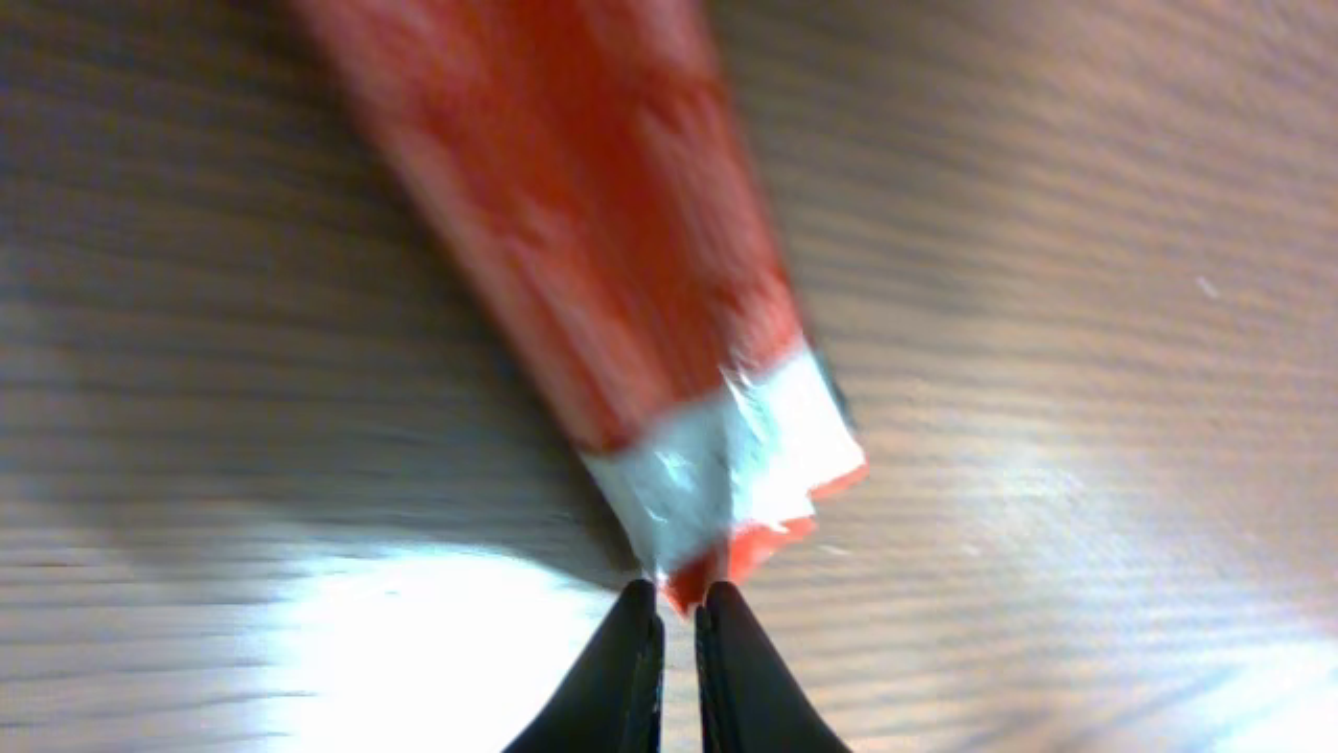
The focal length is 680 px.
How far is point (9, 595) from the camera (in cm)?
7.0
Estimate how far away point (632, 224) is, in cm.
6.9
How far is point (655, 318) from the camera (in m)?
0.07
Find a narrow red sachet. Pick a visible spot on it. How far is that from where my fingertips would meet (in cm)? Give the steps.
Where the fingertips would meet: pixel (667, 618), depth ≈ 9.5 cm
Narrow red sachet: pixel (540, 105), depth ≈ 6.1 cm
Forward = object depth - fingertip depth = 6.1 - 9.5 = -3.4 cm
Right of the fingertips ≈ -1.1 cm
Down from the fingertips ≈ -5.8 cm
Straight-line distance = √(forward² + right² + down²) = √((-3.4)² + (-1.1)² + (-5.8)²) = 6.8 cm
